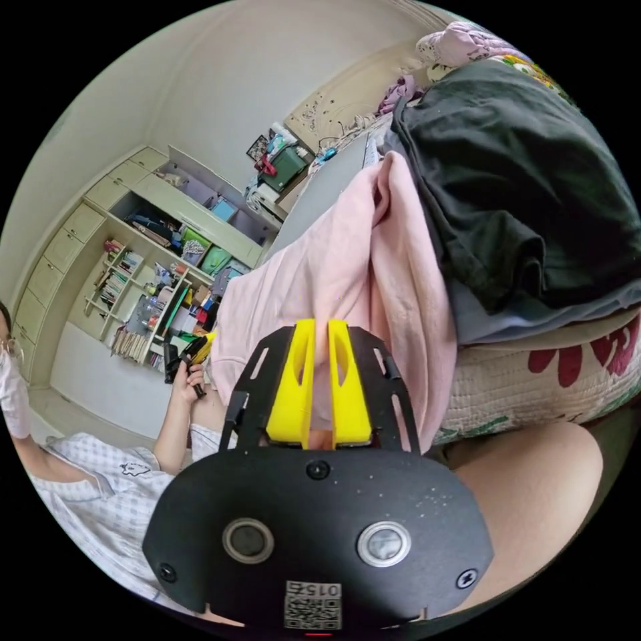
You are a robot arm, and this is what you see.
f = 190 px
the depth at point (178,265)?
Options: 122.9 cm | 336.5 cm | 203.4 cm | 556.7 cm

203.4 cm

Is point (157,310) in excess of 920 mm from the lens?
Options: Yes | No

Yes

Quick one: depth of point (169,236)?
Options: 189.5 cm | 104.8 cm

189.5 cm

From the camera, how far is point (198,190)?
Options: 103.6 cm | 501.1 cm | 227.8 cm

227.8 cm

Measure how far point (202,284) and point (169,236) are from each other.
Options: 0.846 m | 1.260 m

0.846 m

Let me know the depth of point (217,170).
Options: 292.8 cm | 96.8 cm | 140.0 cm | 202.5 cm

202.5 cm

